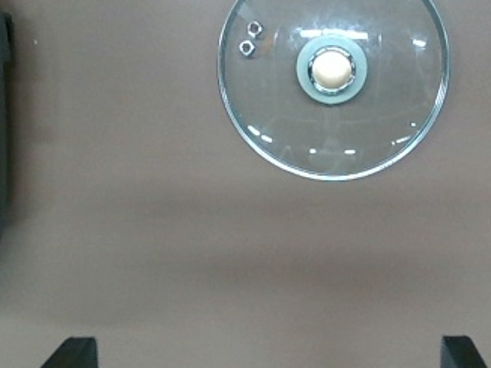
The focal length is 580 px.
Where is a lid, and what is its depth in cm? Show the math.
Position in the image: (335, 69)
Edges: (218, 64), (448, 64)
Size in pixels = 448 - 218 = 230 px
Physical size ~ 23.9 cm
Distance = focal length * physical size / size in pixels = 580 * 23.9 / 230 = 60.3 cm
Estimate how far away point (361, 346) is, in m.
0.651
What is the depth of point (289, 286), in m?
0.643
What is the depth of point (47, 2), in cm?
60.5
